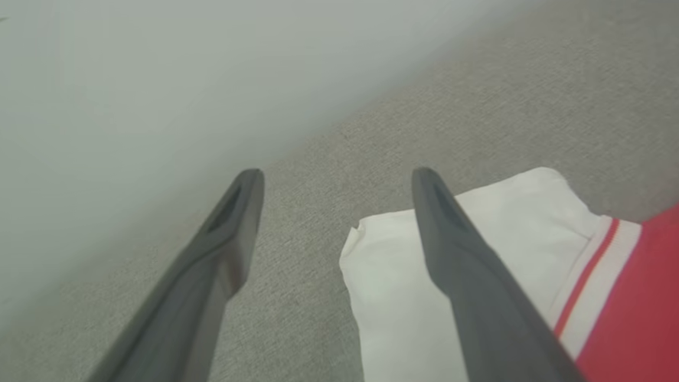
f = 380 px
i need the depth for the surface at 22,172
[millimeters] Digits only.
374
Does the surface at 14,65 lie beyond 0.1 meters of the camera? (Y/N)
Y
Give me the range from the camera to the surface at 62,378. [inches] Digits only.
10.5
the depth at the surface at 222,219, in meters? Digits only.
0.089
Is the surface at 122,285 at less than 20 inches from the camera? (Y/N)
Y
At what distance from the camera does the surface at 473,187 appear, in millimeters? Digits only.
245
